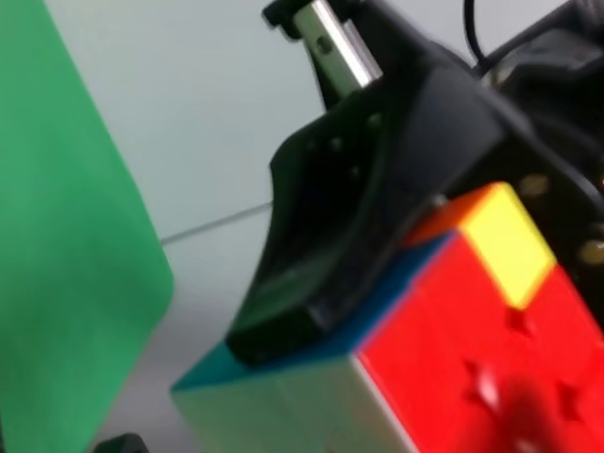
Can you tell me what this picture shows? A blurry close-up of a black robotic gripper against a colorful puzzle cube, with a flat green object to the left and a pale surface behind.
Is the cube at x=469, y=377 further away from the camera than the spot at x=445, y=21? no
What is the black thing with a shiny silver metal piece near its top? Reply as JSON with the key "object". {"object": "robot gripper"}
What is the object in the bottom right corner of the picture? A puzzle cube
